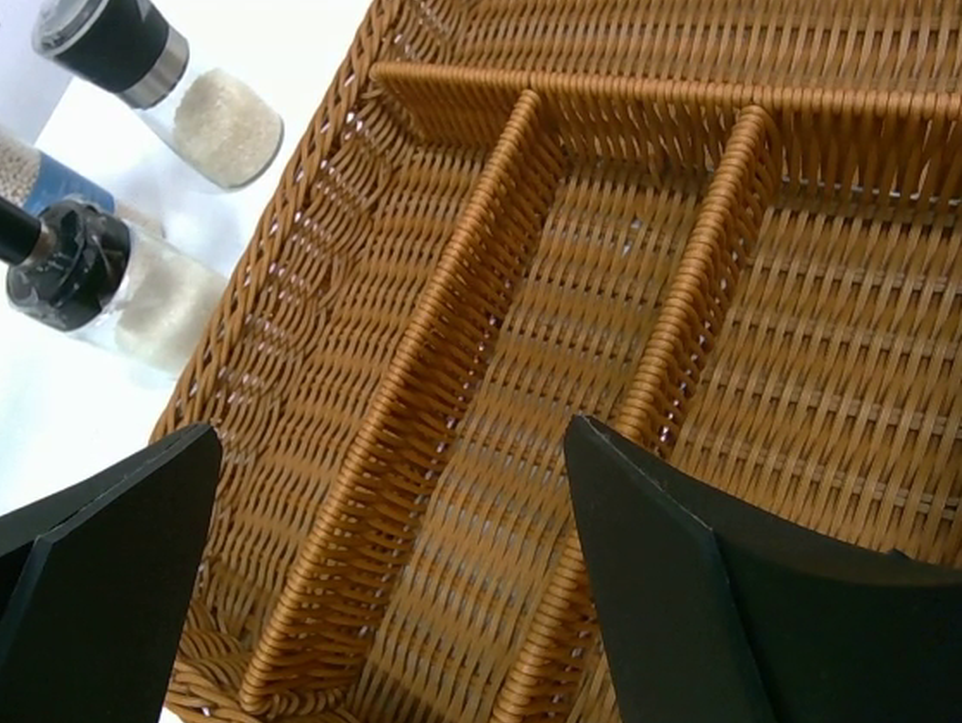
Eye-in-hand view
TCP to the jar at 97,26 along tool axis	9.6 in
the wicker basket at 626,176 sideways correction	Right 3.8 in
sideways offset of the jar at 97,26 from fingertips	Left 5.7 in
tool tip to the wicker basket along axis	6.2 in
